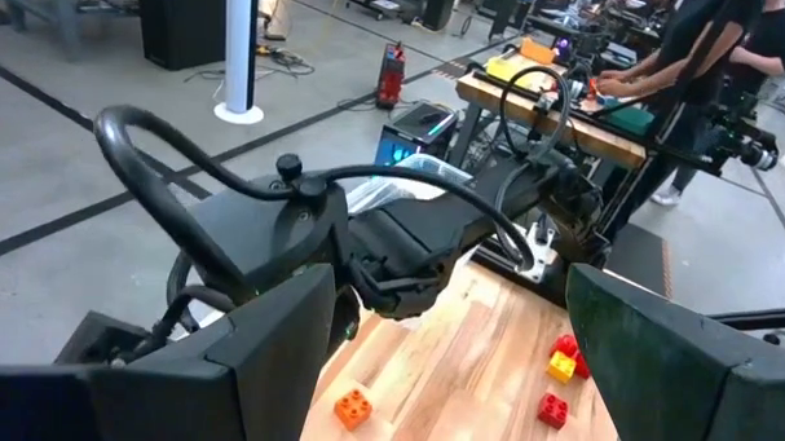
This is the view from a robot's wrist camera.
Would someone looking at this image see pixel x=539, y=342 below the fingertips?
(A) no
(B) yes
B
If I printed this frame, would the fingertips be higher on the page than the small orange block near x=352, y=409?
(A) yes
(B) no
A
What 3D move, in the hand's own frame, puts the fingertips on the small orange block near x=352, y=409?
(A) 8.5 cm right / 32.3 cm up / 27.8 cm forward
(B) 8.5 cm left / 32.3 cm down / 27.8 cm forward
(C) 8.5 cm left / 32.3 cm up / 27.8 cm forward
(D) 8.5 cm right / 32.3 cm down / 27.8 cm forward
B
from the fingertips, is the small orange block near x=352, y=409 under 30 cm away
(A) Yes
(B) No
B
